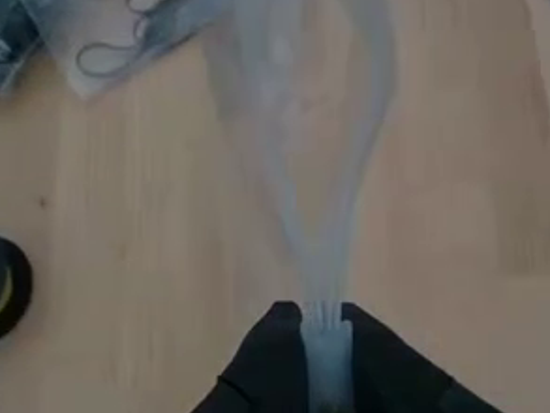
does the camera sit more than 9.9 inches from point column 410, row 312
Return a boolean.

true

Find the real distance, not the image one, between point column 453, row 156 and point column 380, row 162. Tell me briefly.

Roughly 1.7 inches in a straight line.

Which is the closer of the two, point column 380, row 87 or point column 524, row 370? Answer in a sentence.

Point column 524, row 370 is in front.

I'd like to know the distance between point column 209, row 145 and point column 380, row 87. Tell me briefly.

roughly 4.4 inches

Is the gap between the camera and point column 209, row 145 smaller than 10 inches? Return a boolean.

false

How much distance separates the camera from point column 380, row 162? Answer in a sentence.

It's about 14.3 inches away.

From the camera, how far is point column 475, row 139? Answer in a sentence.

It's roughly 14.3 inches from the lens.

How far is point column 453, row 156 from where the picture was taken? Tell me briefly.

Somewhere near 14.2 inches.

